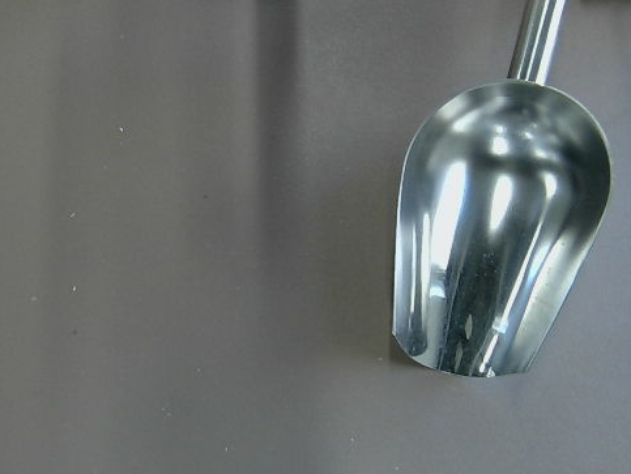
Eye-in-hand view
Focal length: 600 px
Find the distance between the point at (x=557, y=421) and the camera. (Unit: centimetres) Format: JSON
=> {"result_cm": 31.5}
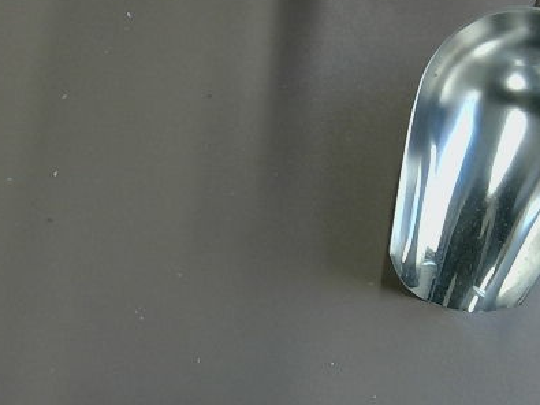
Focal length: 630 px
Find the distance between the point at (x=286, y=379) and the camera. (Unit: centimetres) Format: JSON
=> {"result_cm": 31.4}
